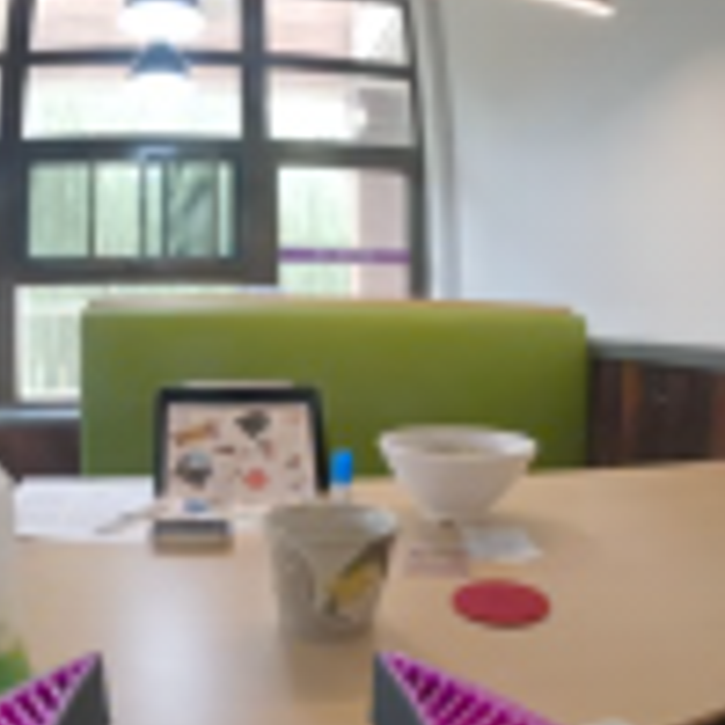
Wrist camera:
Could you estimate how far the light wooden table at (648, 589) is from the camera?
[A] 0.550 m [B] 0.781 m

A

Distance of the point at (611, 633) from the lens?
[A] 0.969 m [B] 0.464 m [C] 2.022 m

B

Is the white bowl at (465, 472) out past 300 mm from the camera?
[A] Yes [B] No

A

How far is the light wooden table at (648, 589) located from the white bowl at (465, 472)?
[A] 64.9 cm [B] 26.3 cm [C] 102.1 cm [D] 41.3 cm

B

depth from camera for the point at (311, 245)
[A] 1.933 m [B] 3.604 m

B

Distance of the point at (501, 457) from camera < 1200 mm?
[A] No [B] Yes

B

